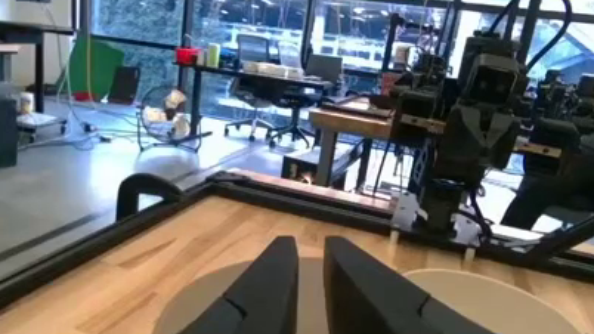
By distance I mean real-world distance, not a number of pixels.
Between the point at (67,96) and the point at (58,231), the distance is 9.0 ft.
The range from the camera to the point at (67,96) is 15.9 ft.
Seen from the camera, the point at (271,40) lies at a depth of 15.2 ft.
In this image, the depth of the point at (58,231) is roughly 8.3 ft.
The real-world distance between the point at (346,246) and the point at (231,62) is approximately 15.5 ft.
